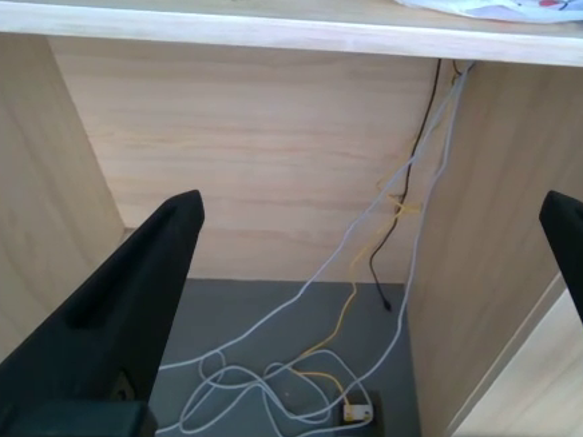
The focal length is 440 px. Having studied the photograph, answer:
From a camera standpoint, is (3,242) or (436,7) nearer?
(436,7)

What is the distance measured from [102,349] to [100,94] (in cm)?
93.6

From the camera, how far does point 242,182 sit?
105.2 cm

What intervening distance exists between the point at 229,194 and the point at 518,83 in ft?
2.24

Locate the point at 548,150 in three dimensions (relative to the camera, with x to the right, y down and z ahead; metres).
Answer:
(0.315, -0.083, 0.511)

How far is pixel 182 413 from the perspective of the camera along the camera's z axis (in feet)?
3.60

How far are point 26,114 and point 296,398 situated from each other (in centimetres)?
82.2

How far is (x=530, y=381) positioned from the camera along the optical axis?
0.64 m

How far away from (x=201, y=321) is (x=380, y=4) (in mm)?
1125

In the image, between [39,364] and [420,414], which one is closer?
[39,364]

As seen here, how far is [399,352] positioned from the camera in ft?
3.80

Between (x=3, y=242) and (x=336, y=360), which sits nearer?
(x=3, y=242)

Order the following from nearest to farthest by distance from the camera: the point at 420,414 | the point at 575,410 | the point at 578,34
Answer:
1. the point at 578,34
2. the point at 575,410
3. the point at 420,414

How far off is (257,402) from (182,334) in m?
0.28

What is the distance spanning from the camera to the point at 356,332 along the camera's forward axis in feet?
3.92

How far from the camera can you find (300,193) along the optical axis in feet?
3.48

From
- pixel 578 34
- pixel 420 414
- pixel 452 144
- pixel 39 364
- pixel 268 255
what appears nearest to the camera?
pixel 39 364

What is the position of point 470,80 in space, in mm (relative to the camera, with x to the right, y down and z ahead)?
(328, -251, 784)

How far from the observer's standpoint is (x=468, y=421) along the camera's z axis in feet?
2.51

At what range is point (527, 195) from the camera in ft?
1.84

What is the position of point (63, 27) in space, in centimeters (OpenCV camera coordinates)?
(-11.5, -9.8, 24.5)

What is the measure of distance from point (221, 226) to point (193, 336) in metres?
0.31

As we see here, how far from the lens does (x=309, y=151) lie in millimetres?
972
